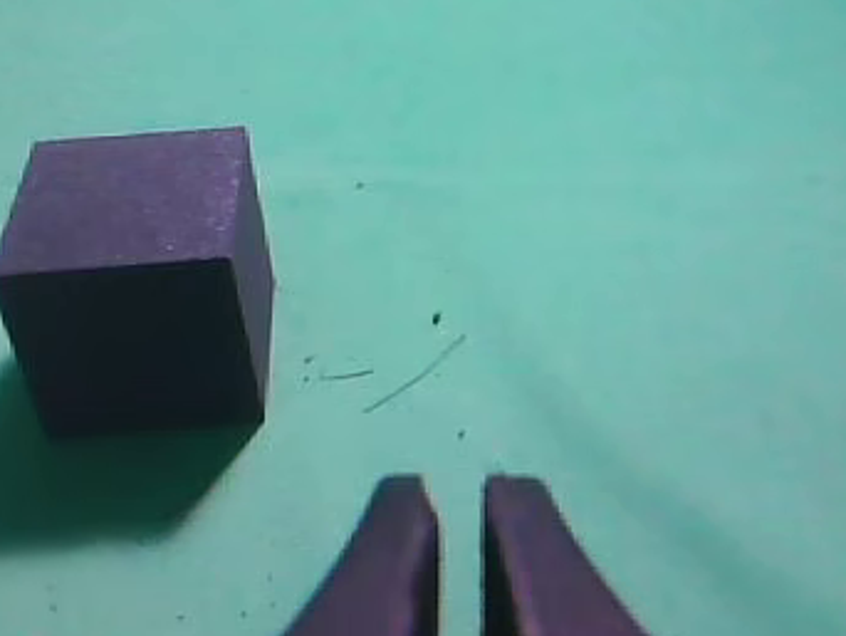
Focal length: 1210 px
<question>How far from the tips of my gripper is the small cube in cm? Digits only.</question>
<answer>17</answer>
